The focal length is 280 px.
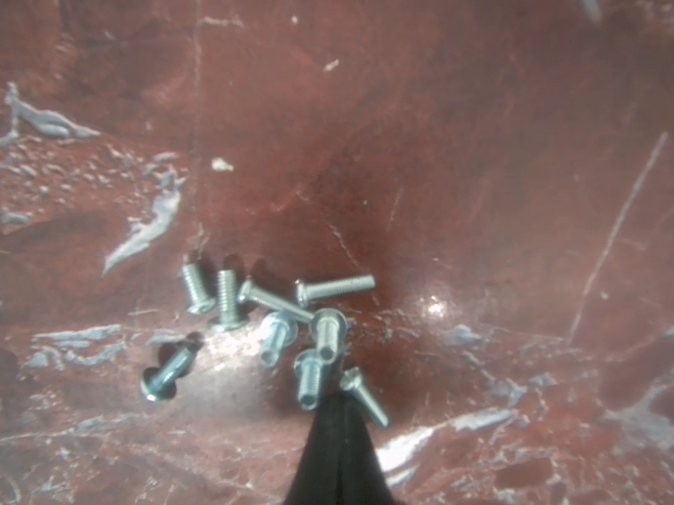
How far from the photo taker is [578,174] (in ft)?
0.257

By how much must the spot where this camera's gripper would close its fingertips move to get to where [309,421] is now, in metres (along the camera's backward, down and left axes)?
(-0.004, 0.006, 0.010)

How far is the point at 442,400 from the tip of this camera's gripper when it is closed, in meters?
0.036

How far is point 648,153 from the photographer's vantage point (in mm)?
77

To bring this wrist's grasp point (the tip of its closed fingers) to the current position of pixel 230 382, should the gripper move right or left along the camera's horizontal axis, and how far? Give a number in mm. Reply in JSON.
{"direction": "left", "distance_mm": 36}

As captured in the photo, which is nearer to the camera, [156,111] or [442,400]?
[156,111]

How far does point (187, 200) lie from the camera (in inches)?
3.15

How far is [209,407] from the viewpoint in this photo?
99mm

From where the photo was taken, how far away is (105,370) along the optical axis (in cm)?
9.5

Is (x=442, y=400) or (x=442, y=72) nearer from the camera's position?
(x=442, y=72)

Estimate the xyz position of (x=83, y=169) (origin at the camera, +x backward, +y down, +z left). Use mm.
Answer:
(-78, -21, 70)

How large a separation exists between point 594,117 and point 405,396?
9.3cm

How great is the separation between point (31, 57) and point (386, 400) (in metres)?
0.135

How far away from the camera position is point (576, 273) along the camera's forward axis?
0.283 feet

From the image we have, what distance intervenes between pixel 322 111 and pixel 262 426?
9.8 cm

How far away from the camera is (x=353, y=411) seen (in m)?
0.086

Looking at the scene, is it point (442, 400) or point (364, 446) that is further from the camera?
point (442, 400)

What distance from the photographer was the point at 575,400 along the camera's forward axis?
0.098 metres

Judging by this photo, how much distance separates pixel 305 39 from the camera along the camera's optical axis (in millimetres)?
70

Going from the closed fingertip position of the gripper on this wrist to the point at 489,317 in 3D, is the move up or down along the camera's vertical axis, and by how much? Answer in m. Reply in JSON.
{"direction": "up", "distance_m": 0.030}

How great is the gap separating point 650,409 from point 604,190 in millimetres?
77

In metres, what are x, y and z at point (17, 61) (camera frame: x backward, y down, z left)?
(-0.071, -0.045, 0.081)

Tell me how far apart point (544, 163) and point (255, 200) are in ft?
0.263

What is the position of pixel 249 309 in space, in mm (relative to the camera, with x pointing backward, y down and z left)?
(-89, 16, 27)

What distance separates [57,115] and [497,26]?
11.4cm
